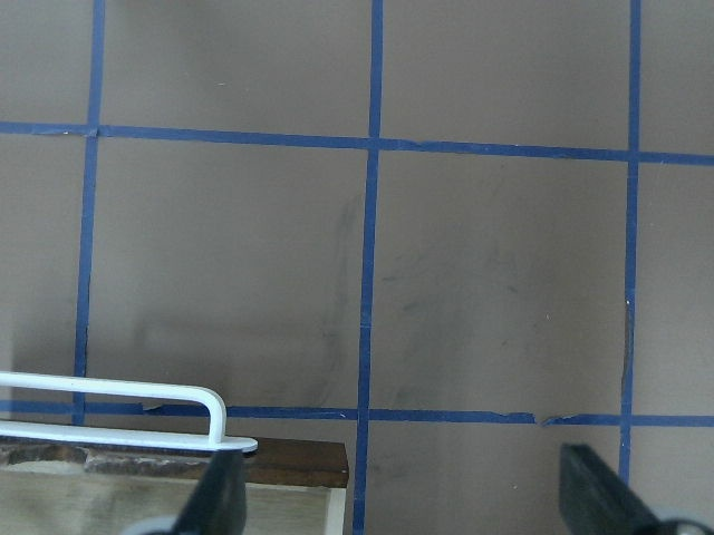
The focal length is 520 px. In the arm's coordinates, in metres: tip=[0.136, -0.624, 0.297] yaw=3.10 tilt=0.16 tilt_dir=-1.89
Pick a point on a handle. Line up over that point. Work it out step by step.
Handle: pixel (147, 439)
Where the gripper would land: (359, 354)
Offset right in the image ≈ -0.130 m
Offset up in the image ≈ -0.029 m
Image right, in the arm's axes = (cos(yaw), sin(yaw)) = (cos(3.10), sin(3.10)) = (-0.999, 0.042)
Image up, in the arm's axes = (-sin(yaw), cos(yaw)) = (-0.042, -0.999)
Move = offset right * image right + offset up * image up = -0.130 * (-0.999, 0.042) + (-0.029) * (-0.042, -0.999) = (0.131, 0.024) m
Goal = tip + move = (0.136, -0.624) + (0.131, 0.024) = (0.267, -0.600) m
Distance to move = sqrt(0.131^2 + 0.024^2) = 0.133 m
Lined up to begin with (within 0.02 m)? 0.133 >= 0.02, so no
